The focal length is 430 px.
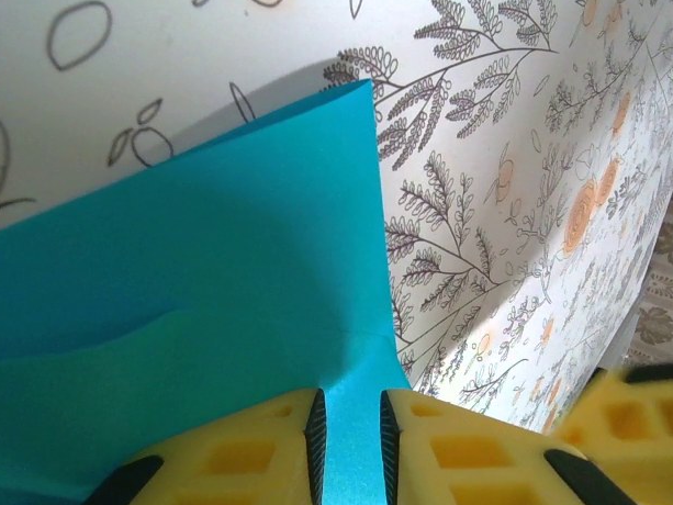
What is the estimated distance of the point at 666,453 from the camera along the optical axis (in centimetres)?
10.8

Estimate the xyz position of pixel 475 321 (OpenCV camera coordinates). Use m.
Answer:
(0.050, 0.025, 0.153)

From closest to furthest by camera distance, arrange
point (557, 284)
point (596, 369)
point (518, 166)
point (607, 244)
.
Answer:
point (518, 166) → point (557, 284) → point (607, 244) → point (596, 369)

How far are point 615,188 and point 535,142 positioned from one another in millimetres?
149

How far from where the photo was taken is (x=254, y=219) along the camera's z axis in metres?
0.07

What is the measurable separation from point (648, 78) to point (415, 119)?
0.719ft

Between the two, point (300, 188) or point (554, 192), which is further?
point (554, 192)

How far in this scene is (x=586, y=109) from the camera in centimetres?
17.1

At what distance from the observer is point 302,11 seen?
63 millimetres

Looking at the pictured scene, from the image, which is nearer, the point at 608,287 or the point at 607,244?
the point at 607,244

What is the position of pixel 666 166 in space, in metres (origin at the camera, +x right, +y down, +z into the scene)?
(0.299, -0.078, 0.377)

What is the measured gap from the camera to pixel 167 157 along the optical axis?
0.183ft

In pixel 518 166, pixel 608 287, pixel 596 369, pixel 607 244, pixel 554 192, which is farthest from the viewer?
pixel 596 369

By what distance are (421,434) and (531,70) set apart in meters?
0.11

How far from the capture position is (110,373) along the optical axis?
56 millimetres

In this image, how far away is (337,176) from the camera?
2.96 inches

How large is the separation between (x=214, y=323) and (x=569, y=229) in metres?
0.19

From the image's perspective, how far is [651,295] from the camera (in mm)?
595

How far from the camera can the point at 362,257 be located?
0.09 m

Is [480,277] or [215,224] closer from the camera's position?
[215,224]

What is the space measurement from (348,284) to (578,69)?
127 millimetres

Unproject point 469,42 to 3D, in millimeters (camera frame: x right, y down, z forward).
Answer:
(30, -48, 97)
